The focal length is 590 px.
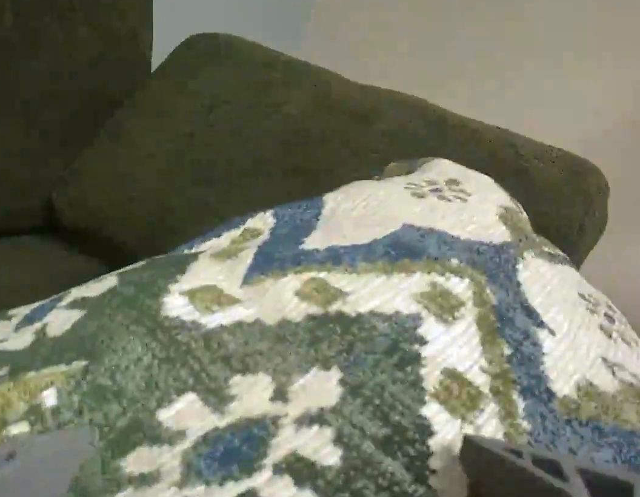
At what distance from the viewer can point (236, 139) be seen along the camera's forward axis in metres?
0.533

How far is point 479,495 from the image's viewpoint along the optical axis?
0.105m

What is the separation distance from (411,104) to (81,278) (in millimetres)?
346

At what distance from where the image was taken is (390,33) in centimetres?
155.9

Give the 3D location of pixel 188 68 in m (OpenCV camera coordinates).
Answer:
(-0.134, -0.189, 0.605)

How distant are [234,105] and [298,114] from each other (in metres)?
0.066

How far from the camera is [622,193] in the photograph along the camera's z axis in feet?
4.336

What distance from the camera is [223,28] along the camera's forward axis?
140.3 cm

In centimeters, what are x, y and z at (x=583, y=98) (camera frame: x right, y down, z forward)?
(60.1, -34.3, 134.4)

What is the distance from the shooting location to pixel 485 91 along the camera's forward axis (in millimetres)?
1457

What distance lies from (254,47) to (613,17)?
1.023m

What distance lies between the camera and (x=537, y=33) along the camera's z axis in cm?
137.8

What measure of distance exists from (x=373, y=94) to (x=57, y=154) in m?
0.328

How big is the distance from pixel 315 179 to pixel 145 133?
192 millimetres

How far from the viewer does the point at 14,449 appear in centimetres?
8.5

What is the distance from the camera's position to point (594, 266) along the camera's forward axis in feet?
4.475

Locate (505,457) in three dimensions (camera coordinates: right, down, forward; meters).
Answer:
(0.032, 0.035, 0.098)

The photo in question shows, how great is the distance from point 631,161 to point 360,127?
102.5cm
